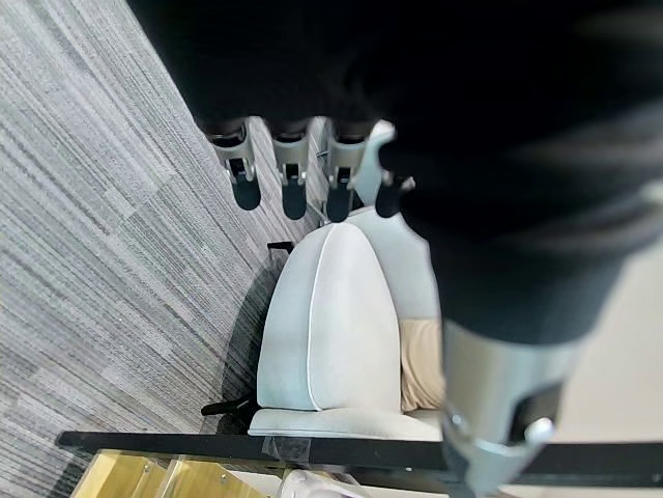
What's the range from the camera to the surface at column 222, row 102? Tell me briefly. The depth of the surface at column 222, row 102 is 7.7 centimetres.
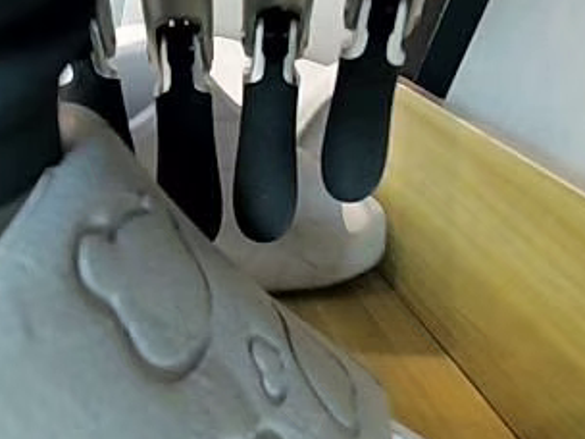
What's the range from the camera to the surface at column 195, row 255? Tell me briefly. The depth of the surface at column 195, row 255 is 9.3 centimetres.
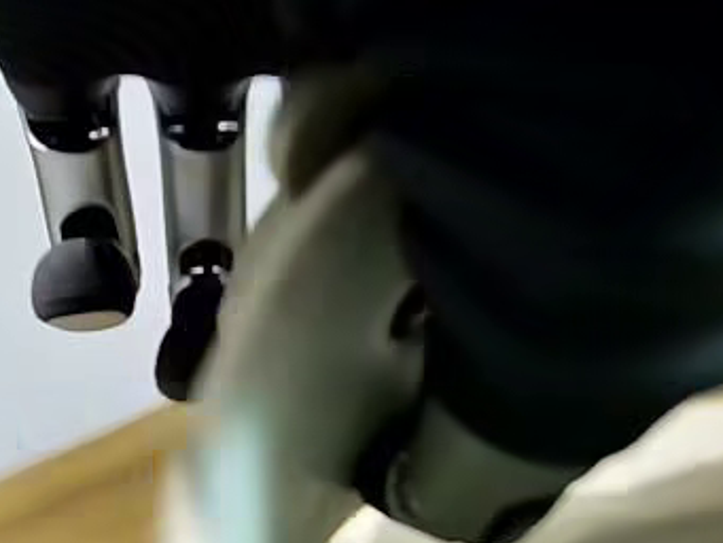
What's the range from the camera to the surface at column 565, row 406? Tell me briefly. The depth of the surface at column 565, row 406 is 7.4 centimetres.
